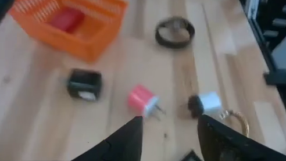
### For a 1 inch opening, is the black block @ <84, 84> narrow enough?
No

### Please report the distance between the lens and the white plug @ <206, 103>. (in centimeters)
25.1 centimeters from the camera.

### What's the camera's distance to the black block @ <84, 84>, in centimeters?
The black block @ <84, 84> sits about 23.7 centimeters away.

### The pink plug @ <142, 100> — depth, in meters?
0.240 meters, roughly.

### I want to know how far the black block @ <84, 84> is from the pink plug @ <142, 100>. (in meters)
~0.075 meters

